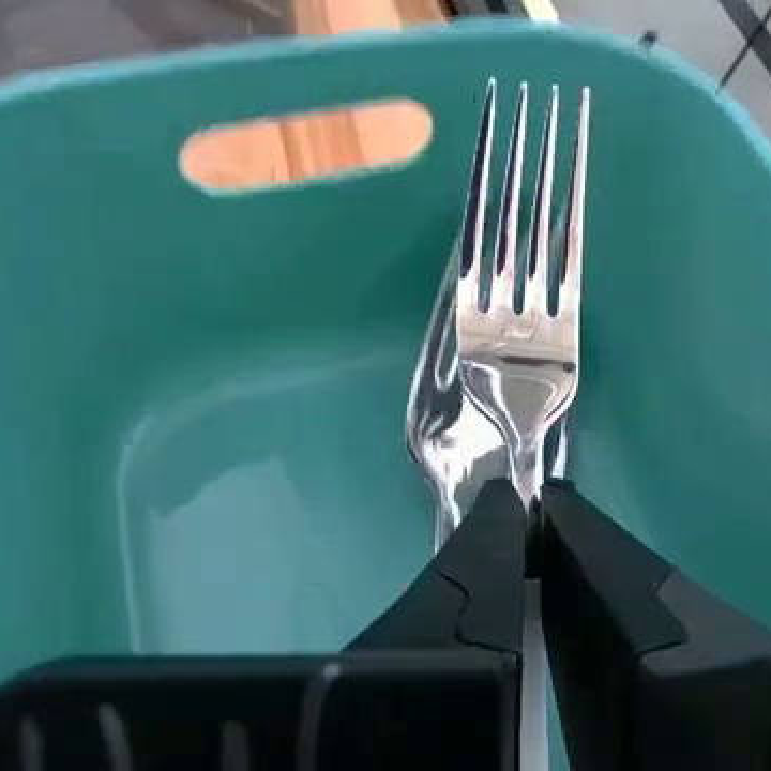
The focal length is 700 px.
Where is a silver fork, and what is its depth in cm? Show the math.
Location: (515, 341)
Opposite edges: (458, 290), (580, 296)
Size in the image = √((580 − 458)² + (296 − 290)²) = 122 px
Physical size ≈ 2.1 cm
Distance from the camera = focal length × physical size ÷ size in the image = 700 × 2.1 ÷ 122 = 12.0 cm
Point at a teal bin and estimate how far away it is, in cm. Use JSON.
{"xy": [144, 335], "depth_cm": 14.6}
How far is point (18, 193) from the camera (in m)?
0.111
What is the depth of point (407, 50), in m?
0.121
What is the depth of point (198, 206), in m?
0.129
